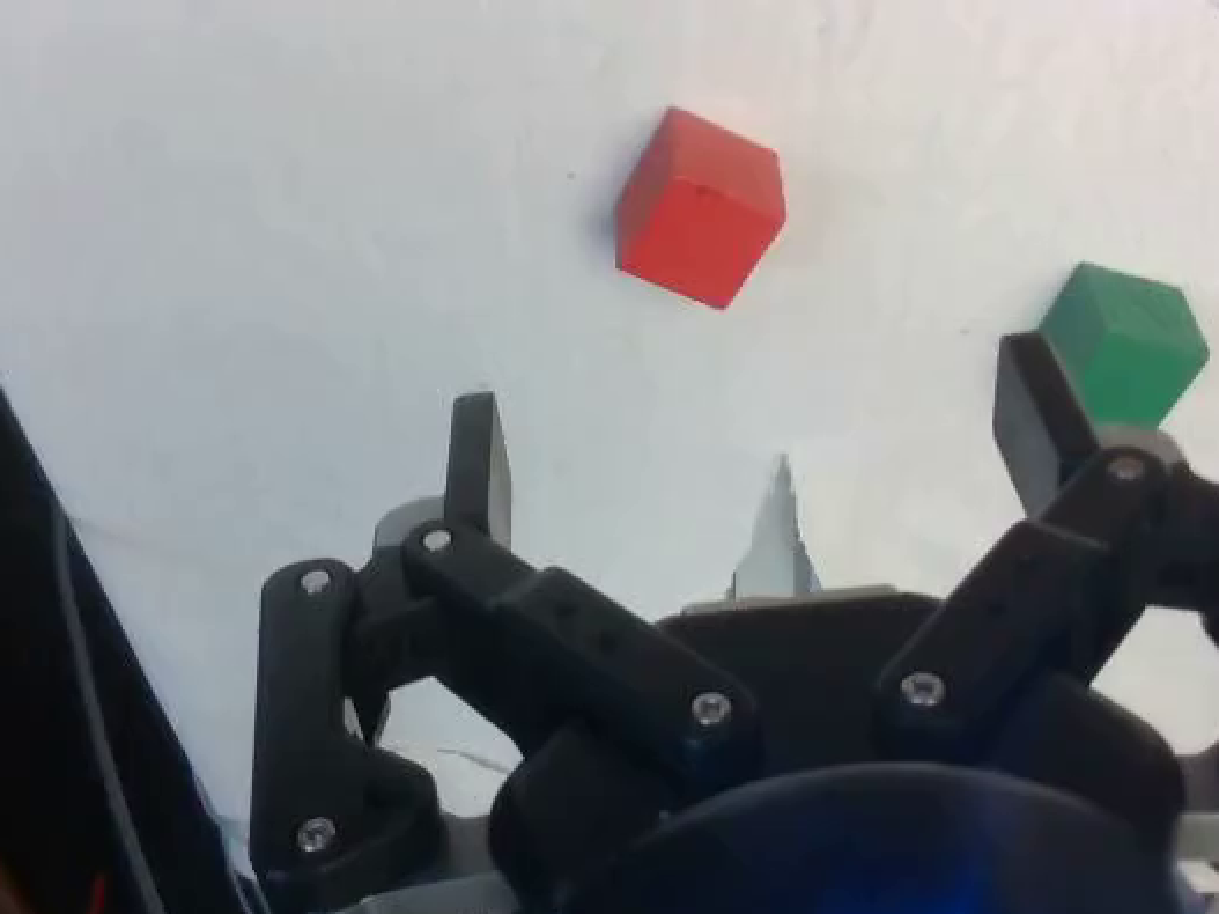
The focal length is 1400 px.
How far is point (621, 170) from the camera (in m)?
0.578
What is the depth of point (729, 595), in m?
0.756
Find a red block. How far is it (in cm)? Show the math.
Location: (699, 207)
Opposite edges: (665, 288), (735, 135)
Size in the image = √((735 - 665)² + (288 - 135)²) = 168 px
Physical size ≈ 6.6 cm
Depth = focal length × physical size / size in the image = 1400 × 6.6 / 168 = 55.0 cm
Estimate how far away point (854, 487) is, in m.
0.700
